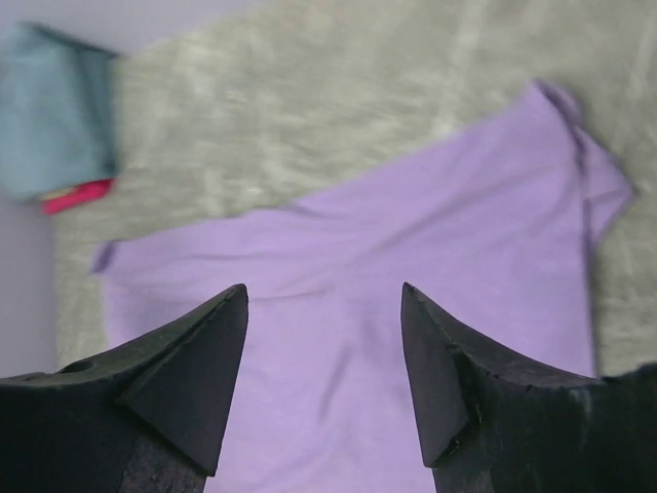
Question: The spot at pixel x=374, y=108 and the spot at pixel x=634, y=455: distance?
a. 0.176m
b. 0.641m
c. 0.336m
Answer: c

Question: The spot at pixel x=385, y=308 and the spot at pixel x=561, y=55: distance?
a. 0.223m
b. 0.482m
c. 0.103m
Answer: a

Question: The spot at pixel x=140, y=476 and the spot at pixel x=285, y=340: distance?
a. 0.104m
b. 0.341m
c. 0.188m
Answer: b

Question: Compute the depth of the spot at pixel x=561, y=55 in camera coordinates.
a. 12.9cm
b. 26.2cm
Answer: b

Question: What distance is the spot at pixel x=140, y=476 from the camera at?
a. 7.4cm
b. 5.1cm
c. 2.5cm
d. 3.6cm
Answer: a

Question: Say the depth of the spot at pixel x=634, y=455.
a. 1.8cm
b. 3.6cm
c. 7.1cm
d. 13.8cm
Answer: b

